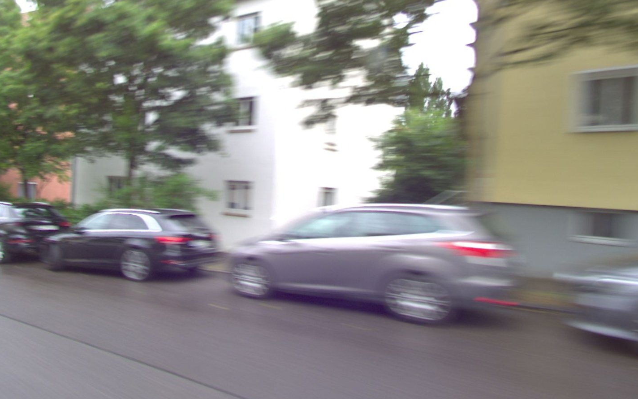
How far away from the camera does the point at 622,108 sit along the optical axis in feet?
38.8

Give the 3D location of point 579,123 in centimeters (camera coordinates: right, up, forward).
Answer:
(542, 154, 1003)

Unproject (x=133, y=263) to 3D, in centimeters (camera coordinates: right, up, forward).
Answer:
(-372, -125, 859)

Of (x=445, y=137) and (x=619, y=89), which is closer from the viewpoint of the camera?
(x=619, y=89)

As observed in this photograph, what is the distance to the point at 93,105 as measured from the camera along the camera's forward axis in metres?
13.8

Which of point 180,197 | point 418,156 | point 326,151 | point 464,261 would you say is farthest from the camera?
point 326,151

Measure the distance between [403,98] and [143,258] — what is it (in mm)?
6917

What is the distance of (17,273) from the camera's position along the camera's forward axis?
30.6 ft

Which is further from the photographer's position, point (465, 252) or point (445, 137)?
point (445, 137)

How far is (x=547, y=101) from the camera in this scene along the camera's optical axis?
33.7 feet

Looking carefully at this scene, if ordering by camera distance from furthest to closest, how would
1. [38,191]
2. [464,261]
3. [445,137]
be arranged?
[38,191] > [445,137] > [464,261]

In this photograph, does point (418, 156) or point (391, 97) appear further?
point (418, 156)

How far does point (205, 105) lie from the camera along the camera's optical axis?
11458mm

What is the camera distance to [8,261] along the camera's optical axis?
1074 centimetres

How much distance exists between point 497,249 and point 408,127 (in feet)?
32.8

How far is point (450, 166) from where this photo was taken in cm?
1620

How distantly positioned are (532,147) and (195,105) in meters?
8.05

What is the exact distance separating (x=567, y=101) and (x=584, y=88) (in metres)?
0.40

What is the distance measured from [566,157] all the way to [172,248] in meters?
8.36

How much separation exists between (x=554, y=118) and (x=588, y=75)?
1.03 metres

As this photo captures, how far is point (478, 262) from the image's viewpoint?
5.36 metres

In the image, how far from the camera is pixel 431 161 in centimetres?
1549

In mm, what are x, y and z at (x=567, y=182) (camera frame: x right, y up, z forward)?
(5193, 345, 10062)
